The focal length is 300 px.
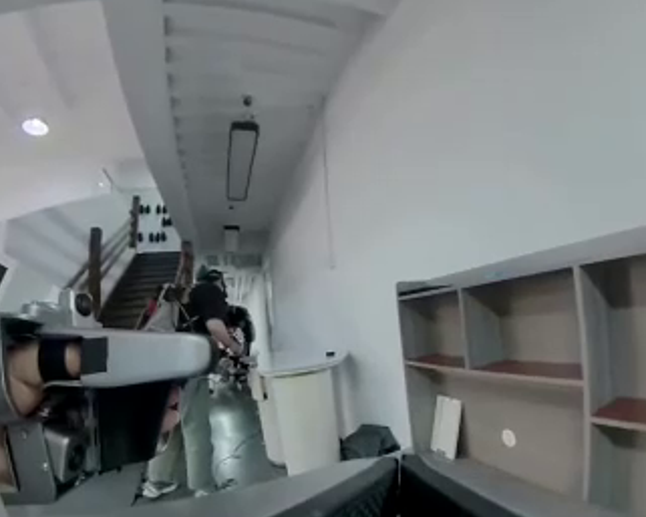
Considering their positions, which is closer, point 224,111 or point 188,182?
point 224,111

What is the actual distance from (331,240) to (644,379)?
1.885 m

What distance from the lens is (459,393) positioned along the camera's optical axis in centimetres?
84.3

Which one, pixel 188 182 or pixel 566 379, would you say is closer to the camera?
pixel 566 379

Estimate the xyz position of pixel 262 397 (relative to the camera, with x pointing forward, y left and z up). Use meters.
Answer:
(1.941, 0.433, -0.899)

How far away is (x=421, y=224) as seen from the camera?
1094mm

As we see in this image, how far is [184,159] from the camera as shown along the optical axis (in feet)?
9.659

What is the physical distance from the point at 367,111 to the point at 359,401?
1622mm

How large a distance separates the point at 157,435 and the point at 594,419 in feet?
1.977

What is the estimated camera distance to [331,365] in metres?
1.397

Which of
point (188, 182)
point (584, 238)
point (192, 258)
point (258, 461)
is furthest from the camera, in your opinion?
point (192, 258)

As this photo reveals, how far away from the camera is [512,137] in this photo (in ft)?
2.252

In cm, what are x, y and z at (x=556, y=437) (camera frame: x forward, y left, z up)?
(49.7, -53.4, -41.9)

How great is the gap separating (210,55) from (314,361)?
1.952 meters

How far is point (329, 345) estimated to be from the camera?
2170 mm

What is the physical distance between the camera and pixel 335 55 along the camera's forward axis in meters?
1.917

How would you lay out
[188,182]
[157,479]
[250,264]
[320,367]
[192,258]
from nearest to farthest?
[320,367]
[157,479]
[188,182]
[192,258]
[250,264]

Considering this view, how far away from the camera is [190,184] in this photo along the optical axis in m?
3.366

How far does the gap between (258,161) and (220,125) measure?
629mm

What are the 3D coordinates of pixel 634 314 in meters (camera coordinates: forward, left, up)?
(0.368, -0.567, -0.084)

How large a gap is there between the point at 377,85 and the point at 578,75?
3.674 feet

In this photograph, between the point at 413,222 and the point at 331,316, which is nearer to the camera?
the point at 413,222

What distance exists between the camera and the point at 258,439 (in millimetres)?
2431
